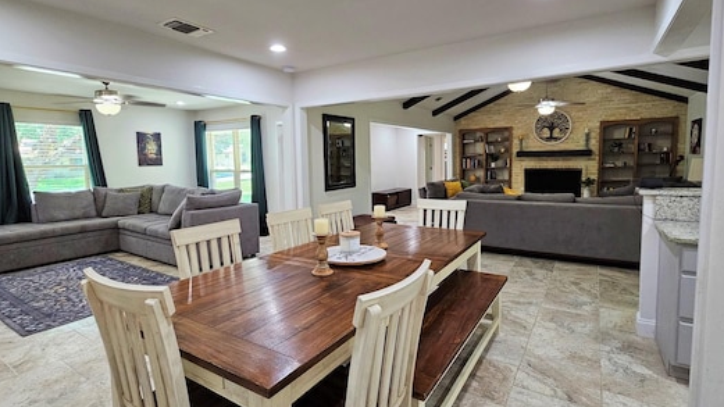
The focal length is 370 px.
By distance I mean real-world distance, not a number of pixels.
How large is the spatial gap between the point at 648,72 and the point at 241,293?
8.06m

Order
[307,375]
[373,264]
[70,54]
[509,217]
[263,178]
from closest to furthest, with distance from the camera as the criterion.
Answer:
[307,375] → [373,264] → [70,54] → [509,217] → [263,178]

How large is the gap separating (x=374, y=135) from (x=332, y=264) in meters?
7.99

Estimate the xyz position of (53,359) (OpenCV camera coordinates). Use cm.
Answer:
(-211, 106, 253)

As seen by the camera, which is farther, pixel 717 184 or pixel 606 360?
pixel 606 360

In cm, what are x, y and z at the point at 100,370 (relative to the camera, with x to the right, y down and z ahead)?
(-170, 108, 240)

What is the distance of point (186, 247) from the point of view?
2110mm

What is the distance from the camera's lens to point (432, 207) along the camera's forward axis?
3247mm

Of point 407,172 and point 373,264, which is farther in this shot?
point 407,172

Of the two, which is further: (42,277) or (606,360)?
(42,277)

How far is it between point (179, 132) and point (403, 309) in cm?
779

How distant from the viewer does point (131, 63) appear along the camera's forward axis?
11.0 feet

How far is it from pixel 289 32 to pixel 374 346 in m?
3.26

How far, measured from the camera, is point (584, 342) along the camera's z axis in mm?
2713

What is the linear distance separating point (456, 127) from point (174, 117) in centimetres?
731

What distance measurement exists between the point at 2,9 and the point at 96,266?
10.5ft

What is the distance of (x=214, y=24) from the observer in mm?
3247

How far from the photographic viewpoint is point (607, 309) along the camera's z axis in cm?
327

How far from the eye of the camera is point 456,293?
2.47m

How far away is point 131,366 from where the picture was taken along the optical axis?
1.22 metres

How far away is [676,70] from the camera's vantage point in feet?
19.6

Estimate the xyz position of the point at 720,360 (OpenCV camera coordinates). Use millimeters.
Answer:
(1047, 457, 1122)

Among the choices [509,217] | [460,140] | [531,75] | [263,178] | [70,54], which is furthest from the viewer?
[460,140]
